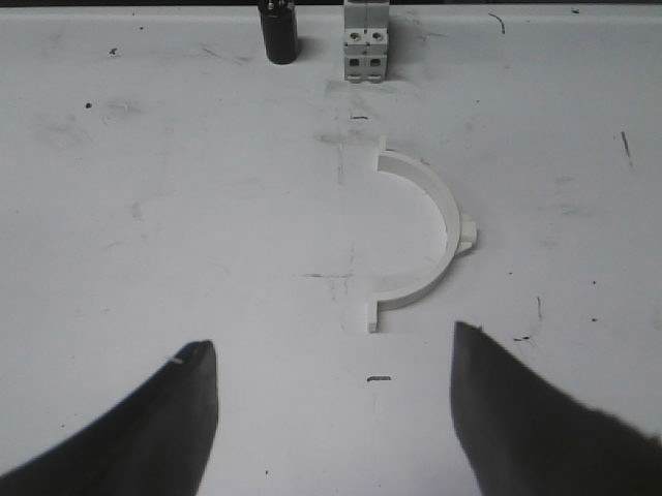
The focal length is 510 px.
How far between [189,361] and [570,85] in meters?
0.436

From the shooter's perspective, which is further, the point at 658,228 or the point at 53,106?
the point at 53,106

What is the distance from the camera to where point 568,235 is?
1.222 feet

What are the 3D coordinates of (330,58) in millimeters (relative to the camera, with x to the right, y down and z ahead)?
(2, -160, 461)

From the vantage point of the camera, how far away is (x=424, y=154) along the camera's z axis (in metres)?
0.411

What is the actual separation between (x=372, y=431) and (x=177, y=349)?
0.457ft

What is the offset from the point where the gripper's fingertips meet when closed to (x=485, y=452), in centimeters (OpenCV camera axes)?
(2.7, 0.9, -1.8)

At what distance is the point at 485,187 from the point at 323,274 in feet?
0.471

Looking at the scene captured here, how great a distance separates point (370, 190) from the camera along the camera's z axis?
39.7cm

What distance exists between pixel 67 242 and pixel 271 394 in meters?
0.193

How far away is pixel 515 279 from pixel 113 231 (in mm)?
297

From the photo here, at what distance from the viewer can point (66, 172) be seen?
1.355 feet

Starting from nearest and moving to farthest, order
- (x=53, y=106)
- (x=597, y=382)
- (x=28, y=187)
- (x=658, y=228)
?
1. (x=597, y=382)
2. (x=658, y=228)
3. (x=28, y=187)
4. (x=53, y=106)

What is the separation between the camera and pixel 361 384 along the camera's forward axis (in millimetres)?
329

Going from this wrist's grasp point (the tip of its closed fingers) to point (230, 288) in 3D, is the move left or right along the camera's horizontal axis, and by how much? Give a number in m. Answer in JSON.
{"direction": "left", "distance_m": 0.073}

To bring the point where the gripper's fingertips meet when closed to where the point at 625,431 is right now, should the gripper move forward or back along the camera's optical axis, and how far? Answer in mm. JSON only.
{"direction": "back", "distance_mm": 43}

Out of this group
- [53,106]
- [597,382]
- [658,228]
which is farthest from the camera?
[53,106]

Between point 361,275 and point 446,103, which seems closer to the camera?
point 361,275

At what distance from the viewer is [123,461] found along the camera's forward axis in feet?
0.229

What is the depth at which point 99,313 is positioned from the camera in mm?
357

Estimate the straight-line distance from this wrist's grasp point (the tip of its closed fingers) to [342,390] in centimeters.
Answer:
22.2

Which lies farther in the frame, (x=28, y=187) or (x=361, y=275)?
(x=28, y=187)

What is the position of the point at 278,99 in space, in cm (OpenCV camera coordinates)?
(-4.3, -11.8, 44.2)

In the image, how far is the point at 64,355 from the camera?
0.344 m

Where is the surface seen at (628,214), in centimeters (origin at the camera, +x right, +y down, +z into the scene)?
(22.1, -1.6, 37.9)

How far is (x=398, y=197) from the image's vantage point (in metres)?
0.393

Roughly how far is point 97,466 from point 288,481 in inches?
10.36
